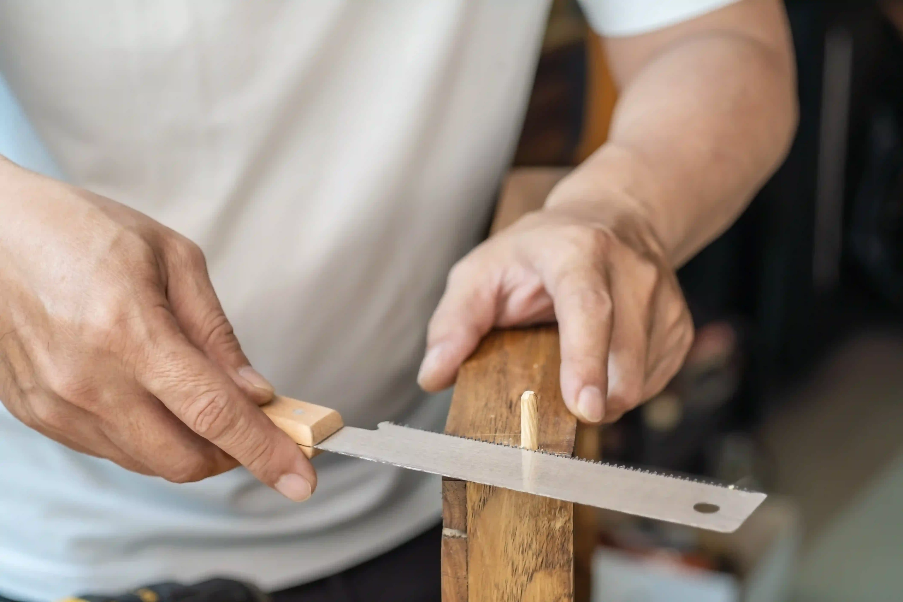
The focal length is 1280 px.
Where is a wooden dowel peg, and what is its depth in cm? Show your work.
Position in the image: (529, 420)
Edges: (528, 391), (530, 449)
Size in pixels = √((530 - 528)² + (449 - 391)²) = 58 px
Actual size ≈ 2.5 cm
Distance from the camera = focal length × actual size / size in pixels = 1280 × 2.5 / 58 = 55.2 cm
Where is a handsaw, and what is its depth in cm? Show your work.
Position in the image: (519, 468)
Edges: (270, 418), (750, 512)
Size in pixels = √((750 - 270)² + (512 - 418)²) = 489 px
Actual size ≈ 20.5 cm
Distance from the camera = focal length × actual size / size in pixels = 1280 × 20.5 / 489 = 53.7 cm
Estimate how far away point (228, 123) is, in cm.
70.6
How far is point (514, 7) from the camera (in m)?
0.771
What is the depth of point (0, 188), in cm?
57.9
